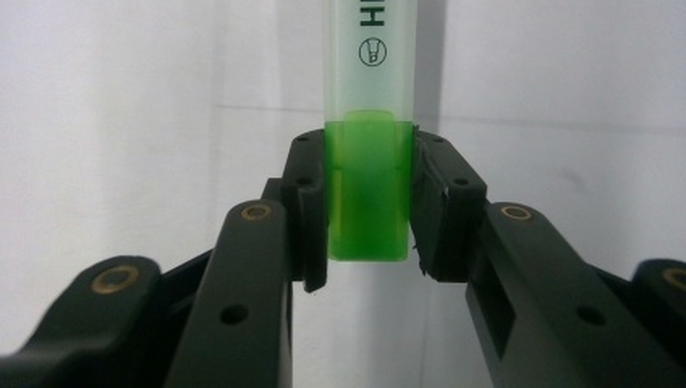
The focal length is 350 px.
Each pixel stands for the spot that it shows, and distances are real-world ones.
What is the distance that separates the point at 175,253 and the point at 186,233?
1.1cm

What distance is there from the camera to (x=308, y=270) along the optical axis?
8.3 cm

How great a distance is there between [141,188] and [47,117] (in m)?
0.056

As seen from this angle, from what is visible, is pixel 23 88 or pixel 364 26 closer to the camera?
pixel 364 26

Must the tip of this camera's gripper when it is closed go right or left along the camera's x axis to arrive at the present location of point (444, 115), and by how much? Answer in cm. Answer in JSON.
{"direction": "right", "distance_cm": 3.3}

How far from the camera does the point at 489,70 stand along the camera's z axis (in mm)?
128

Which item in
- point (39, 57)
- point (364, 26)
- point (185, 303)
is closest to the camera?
point (185, 303)

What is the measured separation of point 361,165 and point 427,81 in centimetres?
5.8

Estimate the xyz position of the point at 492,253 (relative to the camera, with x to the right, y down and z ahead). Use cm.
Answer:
(3.2, 1.2, 7.4)

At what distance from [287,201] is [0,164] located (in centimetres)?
17.5

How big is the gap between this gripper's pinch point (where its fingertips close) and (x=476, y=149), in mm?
53

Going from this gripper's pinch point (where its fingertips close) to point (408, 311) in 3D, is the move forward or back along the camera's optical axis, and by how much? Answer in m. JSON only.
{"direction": "forward", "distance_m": 0.036}

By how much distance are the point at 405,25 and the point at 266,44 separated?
0.070 metres

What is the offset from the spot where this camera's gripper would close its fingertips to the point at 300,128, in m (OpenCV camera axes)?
(-0.022, -0.022, 0.035)

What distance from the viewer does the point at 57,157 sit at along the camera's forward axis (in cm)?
16.2

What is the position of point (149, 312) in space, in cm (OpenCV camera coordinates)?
(-3.3, 2.0, 5.9)

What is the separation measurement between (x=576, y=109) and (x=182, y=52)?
15.6cm

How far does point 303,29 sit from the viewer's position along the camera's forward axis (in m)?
0.138

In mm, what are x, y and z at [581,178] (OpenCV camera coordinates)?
(87, -6, 127)

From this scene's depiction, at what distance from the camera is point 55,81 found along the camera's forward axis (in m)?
0.158

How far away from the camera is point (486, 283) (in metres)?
0.080

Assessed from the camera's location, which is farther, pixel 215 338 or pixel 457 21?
pixel 457 21

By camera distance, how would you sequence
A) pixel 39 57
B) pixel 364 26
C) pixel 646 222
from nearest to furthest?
1. pixel 364 26
2. pixel 646 222
3. pixel 39 57

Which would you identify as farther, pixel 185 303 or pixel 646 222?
pixel 646 222

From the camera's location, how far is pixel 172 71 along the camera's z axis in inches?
5.85

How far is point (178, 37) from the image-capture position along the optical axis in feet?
0.480

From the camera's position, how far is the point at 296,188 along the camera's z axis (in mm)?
79
